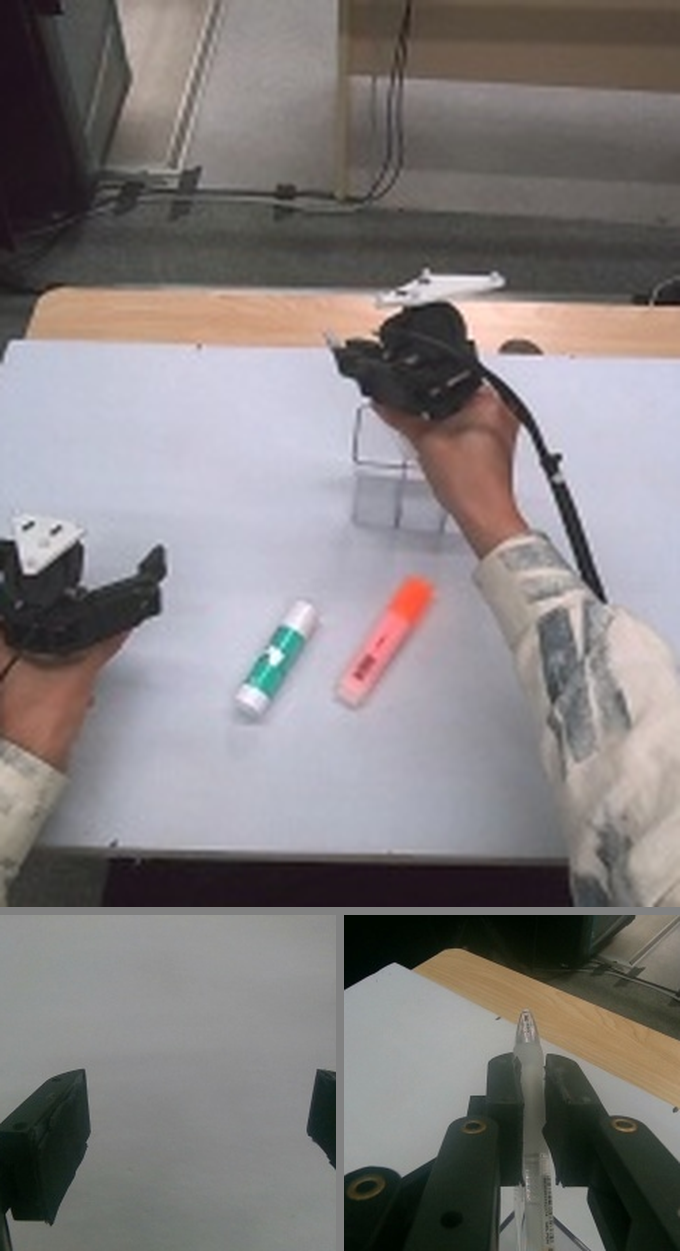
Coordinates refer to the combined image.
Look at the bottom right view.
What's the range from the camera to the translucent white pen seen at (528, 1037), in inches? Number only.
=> 4.1
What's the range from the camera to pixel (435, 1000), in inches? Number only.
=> 14.6
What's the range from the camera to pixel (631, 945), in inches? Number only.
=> 68.5
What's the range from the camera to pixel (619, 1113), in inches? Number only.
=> 10.2
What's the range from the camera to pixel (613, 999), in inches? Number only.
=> 57.3
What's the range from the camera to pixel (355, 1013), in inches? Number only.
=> 14.4
